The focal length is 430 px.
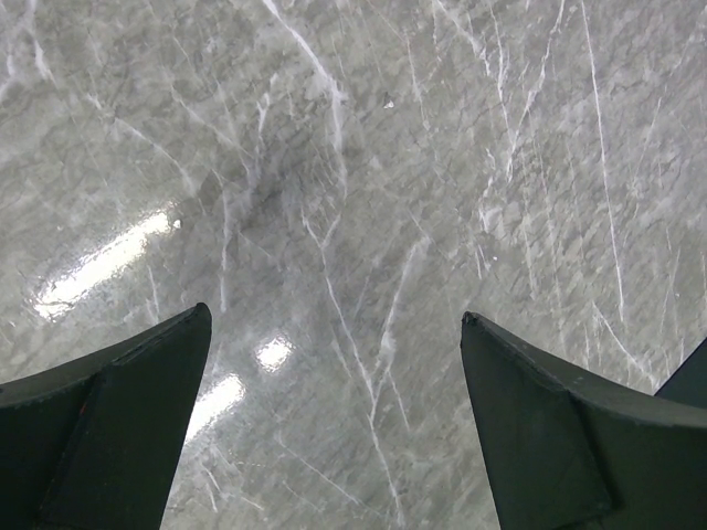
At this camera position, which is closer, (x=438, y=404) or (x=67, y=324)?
(x=67, y=324)

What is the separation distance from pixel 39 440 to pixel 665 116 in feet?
1.782

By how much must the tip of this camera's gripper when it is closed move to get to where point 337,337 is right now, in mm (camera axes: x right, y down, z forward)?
(-5, 36, 185)

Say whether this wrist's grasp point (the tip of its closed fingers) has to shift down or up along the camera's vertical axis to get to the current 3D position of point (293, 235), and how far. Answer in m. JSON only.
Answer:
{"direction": "up", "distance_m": 0.041}

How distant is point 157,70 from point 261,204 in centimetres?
10.6

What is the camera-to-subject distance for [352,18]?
0.312 metres

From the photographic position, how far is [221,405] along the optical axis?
1.015 feet

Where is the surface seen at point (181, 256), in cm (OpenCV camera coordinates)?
(-11.5, -0.7, 29.0)

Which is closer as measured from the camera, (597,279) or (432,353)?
(432,353)

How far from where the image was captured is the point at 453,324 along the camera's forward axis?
369 mm

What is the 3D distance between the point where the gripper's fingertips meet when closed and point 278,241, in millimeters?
173

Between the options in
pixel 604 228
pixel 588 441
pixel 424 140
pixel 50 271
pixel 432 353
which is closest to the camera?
pixel 588 441

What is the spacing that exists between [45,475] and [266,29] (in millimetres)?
297

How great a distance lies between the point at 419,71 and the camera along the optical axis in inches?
13.15

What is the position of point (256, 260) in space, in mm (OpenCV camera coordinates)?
(-67, -6, 307)

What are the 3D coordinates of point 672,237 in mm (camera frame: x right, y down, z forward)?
(337, -31, 450)

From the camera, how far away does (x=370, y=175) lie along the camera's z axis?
33.0 cm

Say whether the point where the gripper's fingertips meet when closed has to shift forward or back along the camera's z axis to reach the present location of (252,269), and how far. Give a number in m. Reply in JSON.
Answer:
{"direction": "forward", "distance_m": 0.158}

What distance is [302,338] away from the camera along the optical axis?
0.325 meters

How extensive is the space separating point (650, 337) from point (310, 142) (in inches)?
16.10

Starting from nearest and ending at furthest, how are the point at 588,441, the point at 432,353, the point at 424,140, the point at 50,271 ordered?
1. the point at 588,441
2. the point at 50,271
3. the point at 424,140
4. the point at 432,353

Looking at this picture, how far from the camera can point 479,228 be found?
0.368 meters

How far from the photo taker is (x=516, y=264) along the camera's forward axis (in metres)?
0.385

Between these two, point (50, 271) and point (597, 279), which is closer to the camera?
point (50, 271)

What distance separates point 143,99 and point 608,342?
0.462 meters

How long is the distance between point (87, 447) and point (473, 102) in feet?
1.161

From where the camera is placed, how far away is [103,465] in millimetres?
87
